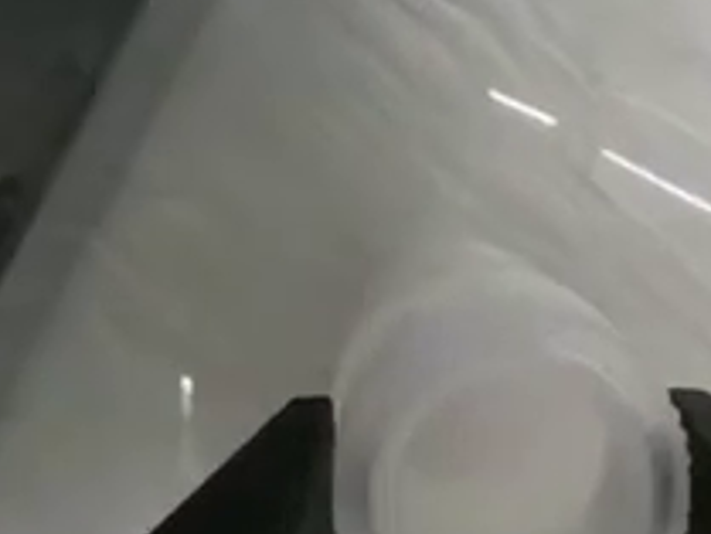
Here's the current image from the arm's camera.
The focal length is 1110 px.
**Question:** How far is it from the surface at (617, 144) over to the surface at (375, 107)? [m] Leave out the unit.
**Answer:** 0.034

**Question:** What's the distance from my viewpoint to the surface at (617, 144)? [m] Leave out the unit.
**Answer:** 0.153

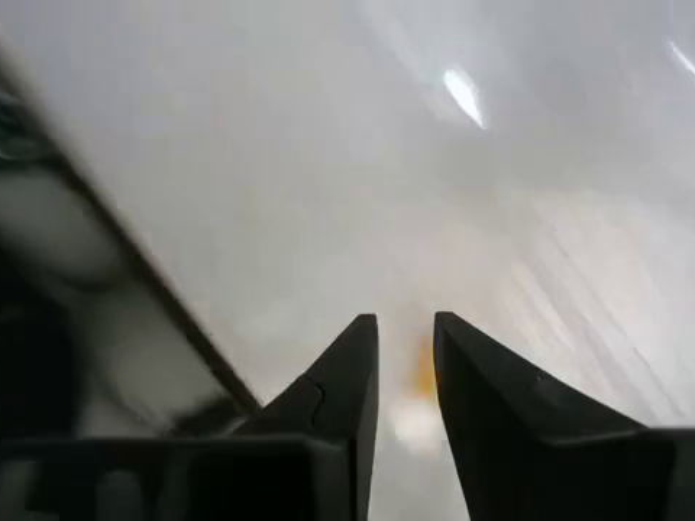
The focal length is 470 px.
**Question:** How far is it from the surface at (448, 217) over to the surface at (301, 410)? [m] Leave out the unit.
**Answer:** 0.194

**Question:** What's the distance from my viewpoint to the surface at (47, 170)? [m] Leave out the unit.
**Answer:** 0.356

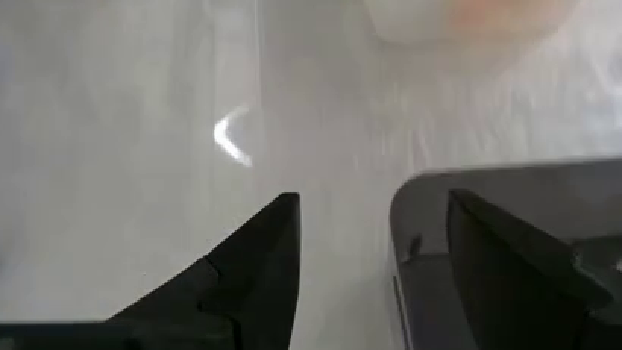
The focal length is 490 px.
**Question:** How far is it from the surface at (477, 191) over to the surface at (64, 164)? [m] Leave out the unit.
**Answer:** 0.259

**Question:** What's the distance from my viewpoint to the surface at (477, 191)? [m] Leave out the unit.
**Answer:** 0.240

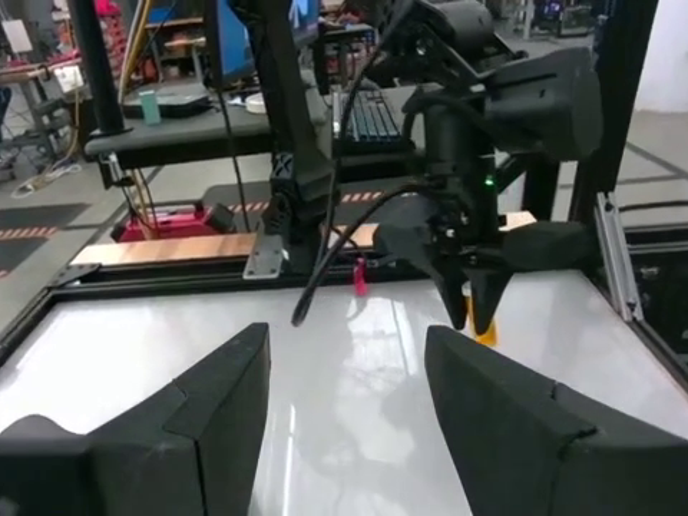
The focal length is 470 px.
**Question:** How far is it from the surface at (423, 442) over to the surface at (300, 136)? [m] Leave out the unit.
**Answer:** 0.358

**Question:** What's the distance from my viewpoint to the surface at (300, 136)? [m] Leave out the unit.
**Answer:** 0.551

